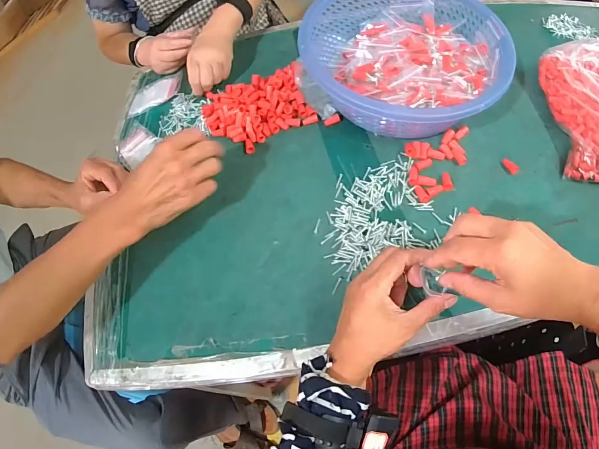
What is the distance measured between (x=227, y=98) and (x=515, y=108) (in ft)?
1.411

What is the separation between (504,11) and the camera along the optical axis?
608 millimetres

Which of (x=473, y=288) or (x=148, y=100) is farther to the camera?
(x=148, y=100)

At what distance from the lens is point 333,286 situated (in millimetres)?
418

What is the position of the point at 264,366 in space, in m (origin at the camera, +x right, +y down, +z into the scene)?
(-0.044, 0.149, 0.397)

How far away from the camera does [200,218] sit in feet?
1.663

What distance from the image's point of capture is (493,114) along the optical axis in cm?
47.9

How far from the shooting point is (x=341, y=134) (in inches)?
20.29

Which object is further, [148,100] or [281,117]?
[148,100]

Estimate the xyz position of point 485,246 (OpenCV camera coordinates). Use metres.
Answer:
(0.129, 0.016, 0.248)

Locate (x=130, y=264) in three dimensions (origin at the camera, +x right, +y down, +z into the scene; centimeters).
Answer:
(-23.7, 5.3, 49.9)

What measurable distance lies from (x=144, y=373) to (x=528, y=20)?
848 mm

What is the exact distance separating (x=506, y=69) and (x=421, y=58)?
0.389 feet

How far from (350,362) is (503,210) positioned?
25.4cm

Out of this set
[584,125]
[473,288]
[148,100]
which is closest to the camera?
[473,288]

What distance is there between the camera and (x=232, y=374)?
401 millimetres

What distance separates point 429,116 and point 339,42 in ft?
0.718

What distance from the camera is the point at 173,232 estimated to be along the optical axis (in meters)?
0.502

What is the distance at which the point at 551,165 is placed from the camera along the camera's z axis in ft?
1.373

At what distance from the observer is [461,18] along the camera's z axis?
477 mm

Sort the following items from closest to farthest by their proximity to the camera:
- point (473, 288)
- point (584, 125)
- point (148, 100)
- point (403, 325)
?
1. point (473, 288)
2. point (403, 325)
3. point (584, 125)
4. point (148, 100)

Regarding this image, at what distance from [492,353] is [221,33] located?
27.92 inches

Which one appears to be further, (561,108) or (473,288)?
(561,108)
